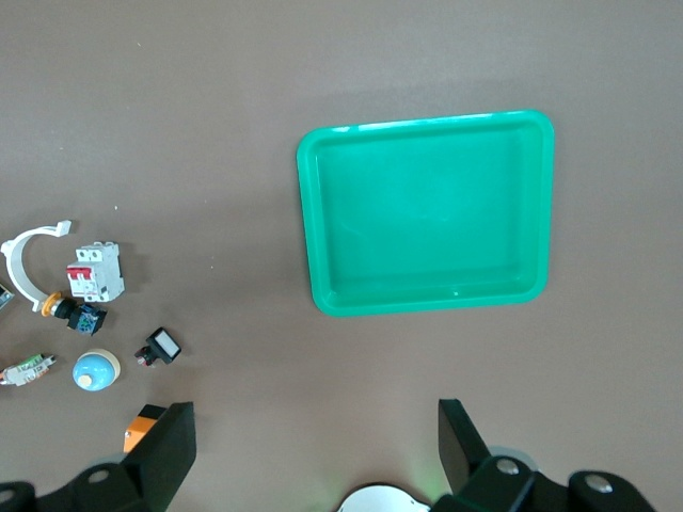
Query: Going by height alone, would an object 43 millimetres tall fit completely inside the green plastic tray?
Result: Nope.
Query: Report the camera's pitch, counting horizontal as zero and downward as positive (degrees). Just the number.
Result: 74
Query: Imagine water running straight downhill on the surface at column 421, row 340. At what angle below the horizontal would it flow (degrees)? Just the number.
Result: 0
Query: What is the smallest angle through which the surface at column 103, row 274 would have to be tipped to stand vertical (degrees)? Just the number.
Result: 5
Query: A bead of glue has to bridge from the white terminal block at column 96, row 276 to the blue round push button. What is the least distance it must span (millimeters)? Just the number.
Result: 112
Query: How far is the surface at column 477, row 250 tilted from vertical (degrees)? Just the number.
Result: 90
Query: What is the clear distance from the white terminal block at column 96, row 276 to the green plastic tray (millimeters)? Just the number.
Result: 272
